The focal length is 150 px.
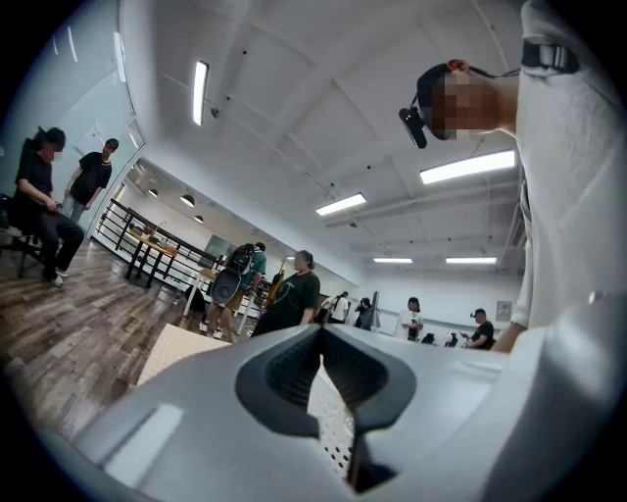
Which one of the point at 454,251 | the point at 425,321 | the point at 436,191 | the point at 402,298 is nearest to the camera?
the point at 436,191

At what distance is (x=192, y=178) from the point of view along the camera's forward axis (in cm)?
252.8

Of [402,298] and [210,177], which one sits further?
[402,298]

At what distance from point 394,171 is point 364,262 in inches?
154.10

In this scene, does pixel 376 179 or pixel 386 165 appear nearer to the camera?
pixel 386 165

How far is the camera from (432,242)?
3363 mm

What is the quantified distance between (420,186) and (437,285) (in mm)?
3195

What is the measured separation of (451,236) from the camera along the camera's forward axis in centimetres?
289.4

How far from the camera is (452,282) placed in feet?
11.387

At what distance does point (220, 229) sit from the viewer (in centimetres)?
584.8

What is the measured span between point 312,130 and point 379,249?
3.877 m

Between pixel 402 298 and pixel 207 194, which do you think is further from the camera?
pixel 402 298

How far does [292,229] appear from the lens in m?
4.055

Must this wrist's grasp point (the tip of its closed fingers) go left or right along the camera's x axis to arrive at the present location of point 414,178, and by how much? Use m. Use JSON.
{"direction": "right", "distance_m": 1.821}

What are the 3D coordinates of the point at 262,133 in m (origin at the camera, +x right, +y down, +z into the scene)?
(-1.152, -2.458, 2.543)

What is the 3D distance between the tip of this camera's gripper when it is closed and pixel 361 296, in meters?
5.698

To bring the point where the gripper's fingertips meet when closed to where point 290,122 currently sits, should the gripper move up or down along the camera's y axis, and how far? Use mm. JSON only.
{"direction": "up", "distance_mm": 2407}

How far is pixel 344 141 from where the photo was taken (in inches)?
90.06

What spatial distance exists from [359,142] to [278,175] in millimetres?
2197

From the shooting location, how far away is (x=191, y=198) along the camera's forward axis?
11.883 ft

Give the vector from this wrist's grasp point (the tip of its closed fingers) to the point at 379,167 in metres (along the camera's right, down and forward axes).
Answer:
(1.176, -1.618, 2.339)

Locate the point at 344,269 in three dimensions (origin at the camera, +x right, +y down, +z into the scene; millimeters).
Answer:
(985, 676, 5175)

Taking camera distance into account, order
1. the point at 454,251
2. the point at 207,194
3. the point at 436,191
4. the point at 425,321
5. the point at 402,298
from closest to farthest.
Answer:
the point at 436,191 → the point at 207,194 → the point at 454,251 → the point at 425,321 → the point at 402,298

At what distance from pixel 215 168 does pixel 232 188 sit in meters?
0.676

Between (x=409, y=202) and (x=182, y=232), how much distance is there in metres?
7.937

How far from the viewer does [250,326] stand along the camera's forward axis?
2.603 m

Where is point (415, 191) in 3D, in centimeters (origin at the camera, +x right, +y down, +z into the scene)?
(197.7, -116.9, 251.7)
